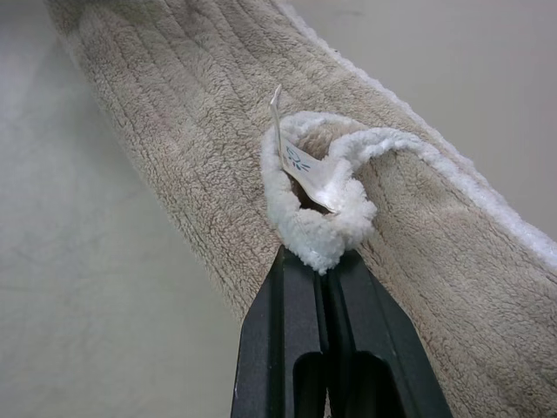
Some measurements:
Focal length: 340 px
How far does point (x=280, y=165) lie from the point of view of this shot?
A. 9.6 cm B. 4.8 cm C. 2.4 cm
A.
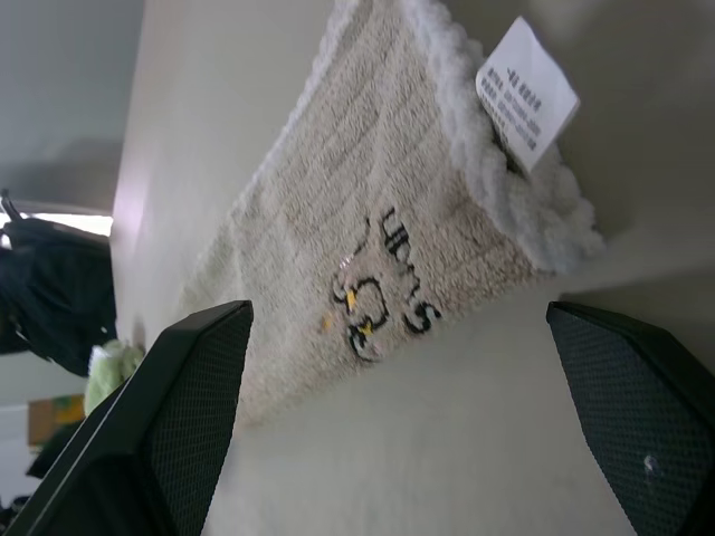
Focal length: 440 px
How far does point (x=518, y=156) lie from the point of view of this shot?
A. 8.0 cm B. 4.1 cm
A.
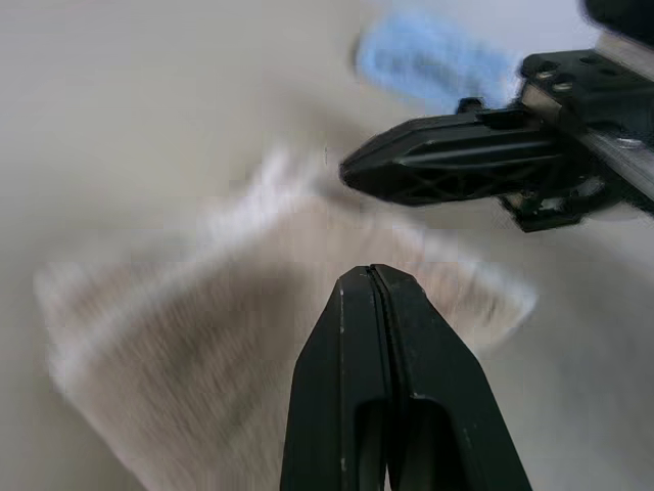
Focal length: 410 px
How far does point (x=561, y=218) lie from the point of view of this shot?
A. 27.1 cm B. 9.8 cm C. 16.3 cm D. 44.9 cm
C.
